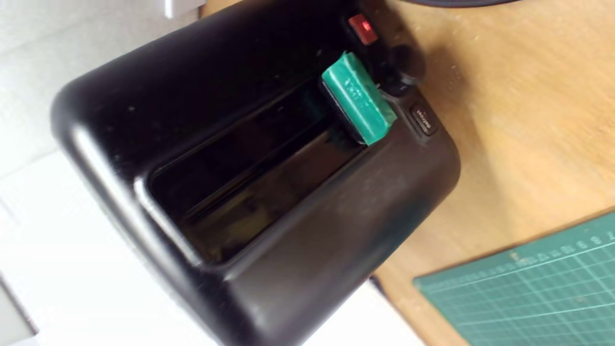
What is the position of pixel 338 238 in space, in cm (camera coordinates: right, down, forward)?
(2.5, 3.4, 21.7)

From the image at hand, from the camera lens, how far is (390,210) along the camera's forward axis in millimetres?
241

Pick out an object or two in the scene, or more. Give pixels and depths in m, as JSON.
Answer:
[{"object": "red light", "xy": [362, 27], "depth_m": 0.264}, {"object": "knob", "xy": [359, 98], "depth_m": 0.226}]

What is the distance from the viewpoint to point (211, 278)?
7.10 inches

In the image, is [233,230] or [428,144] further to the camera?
[428,144]

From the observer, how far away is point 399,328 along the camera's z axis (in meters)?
0.54

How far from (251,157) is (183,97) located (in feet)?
0.16

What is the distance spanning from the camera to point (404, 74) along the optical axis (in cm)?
24.6

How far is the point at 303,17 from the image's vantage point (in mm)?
249

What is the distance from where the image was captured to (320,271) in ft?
0.68

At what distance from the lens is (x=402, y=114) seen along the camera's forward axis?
0.26m

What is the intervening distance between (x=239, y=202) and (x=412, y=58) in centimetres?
15.9

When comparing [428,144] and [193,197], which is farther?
[428,144]

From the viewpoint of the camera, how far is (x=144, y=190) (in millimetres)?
182

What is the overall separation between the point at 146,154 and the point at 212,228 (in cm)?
5.1

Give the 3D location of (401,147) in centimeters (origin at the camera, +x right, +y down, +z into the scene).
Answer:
(7.4, -2.4, 25.3)
